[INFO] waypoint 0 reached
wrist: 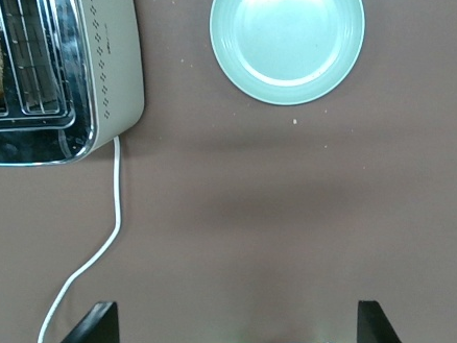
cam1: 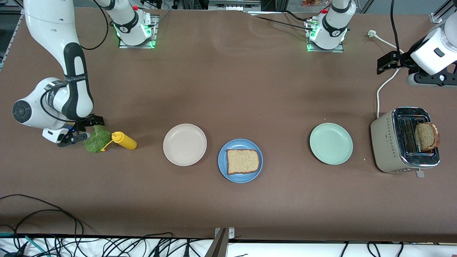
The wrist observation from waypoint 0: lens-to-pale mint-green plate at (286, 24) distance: 523 millimetres
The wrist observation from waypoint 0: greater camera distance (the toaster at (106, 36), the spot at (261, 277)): the spot at (261, 277)
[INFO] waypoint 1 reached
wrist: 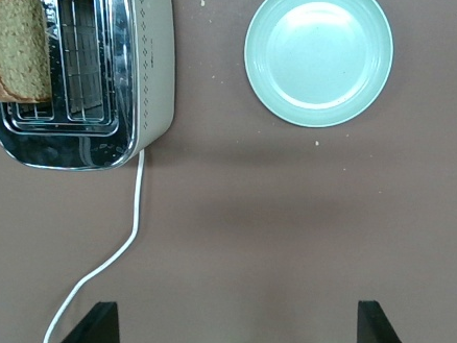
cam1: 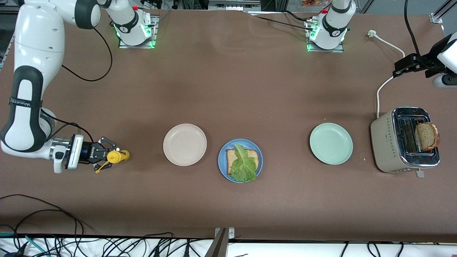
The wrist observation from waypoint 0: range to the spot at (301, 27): 522 millimetres
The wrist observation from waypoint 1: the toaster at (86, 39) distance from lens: 436 millimetres
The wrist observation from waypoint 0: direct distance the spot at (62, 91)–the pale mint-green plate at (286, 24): 290 millimetres
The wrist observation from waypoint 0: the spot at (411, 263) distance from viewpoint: 626 millimetres
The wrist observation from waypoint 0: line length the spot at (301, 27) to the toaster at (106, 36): 246 millimetres
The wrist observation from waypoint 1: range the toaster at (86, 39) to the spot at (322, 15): 299 millimetres
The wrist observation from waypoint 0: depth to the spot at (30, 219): 665 millimetres
